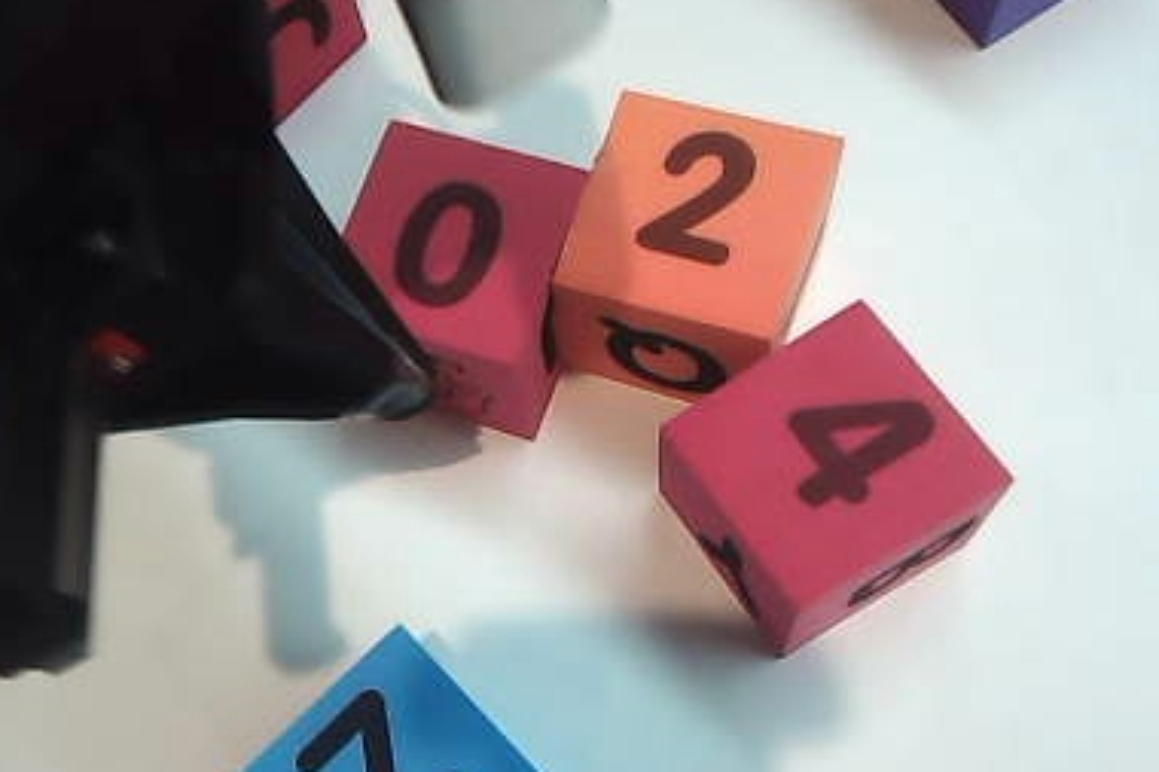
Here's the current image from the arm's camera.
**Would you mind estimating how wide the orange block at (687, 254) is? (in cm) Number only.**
5.1

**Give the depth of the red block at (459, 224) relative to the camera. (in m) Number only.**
0.321

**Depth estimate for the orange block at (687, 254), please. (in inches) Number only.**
12.0

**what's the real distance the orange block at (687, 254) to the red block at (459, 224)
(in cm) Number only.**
5.3

